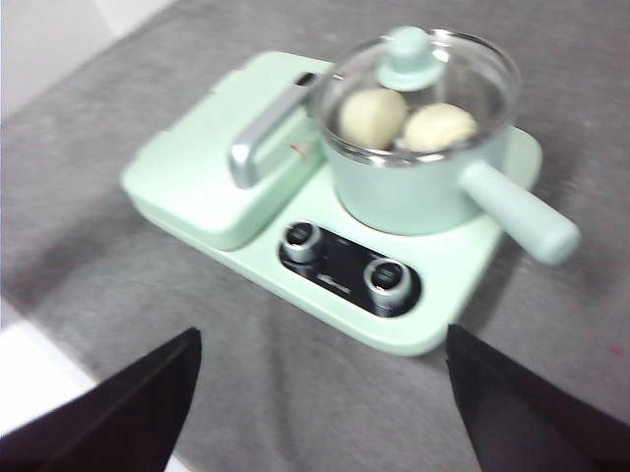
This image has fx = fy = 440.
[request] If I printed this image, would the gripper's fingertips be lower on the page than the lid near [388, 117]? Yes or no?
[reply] yes
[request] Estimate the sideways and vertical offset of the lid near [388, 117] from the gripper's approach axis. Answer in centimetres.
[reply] right 5.6 centimetres, up 2.8 centimetres
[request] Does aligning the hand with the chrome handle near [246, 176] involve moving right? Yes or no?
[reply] no
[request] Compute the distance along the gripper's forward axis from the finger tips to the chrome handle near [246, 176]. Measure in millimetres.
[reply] ~281 millimetres
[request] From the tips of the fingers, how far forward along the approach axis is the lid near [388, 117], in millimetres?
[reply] ~286 millimetres
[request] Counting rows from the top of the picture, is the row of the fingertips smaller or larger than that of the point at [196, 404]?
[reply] smaller
